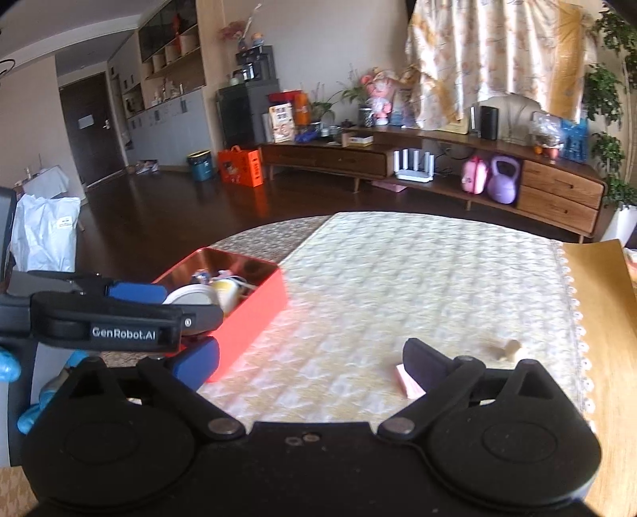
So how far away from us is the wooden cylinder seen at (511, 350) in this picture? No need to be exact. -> It's 12 in away.
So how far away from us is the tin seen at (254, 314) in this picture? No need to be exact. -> It's 15 in away.
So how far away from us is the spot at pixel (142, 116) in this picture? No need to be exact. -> It's 133 in away.
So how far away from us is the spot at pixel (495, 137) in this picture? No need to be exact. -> It's 56 in away.
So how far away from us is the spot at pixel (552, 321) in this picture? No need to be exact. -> It's 13 in away.
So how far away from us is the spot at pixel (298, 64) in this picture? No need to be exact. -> It's 80 in away.
